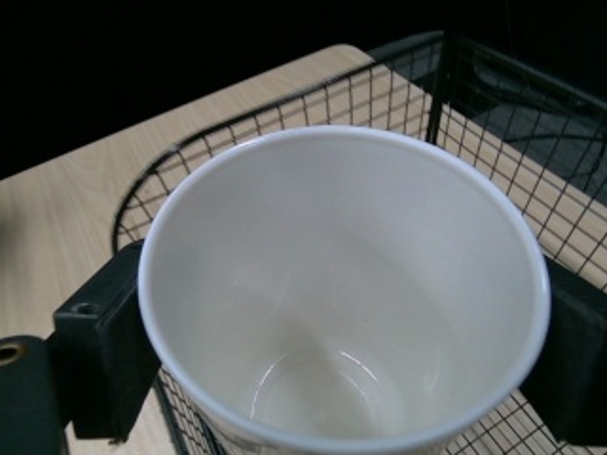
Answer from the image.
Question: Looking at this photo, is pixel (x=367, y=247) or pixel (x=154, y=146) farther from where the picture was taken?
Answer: pixel (x=154, y=146)

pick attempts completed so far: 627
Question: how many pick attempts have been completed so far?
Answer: 627 pick attempts

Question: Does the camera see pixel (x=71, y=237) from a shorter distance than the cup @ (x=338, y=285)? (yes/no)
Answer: no

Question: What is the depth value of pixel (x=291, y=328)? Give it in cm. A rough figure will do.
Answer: about 12 cm

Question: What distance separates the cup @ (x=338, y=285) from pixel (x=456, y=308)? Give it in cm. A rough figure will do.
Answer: about 3 cm

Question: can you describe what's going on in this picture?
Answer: a white cup is held between two black gripper fingers, and we're looking down into it. behind and below it is a black wire mesh basket on a light wood table. the background past the table is mostly dark.

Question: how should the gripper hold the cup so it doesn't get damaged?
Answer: gently but firmly, keeping it upright

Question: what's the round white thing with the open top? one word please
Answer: cup

